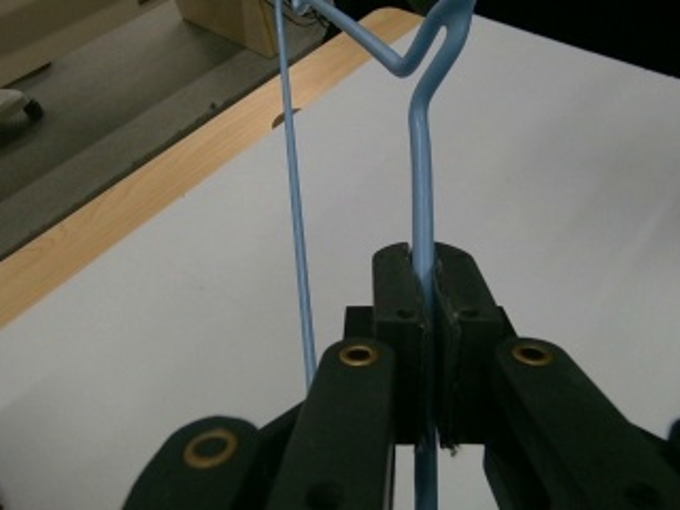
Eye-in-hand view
Which is the more faraway one, the surface at (536, 400) or the surface at (202, 296)? -> The surface at (202, 296) is deeper.
Is it more than 20 centimetres from the camera to the surface at (107, 411)? -> Yes
Give me the depth of the surface at (71, 98). Measure in cm. -> Close to 166.6 centimetres.
In this picture, how far from the camera is the surface at (566, 151)? Measure in cm. -> About 39.0 centimetres from the camera.
Check whether the surface at (460, 355) lies at a greater depth than the surface at (304, 336). -> No
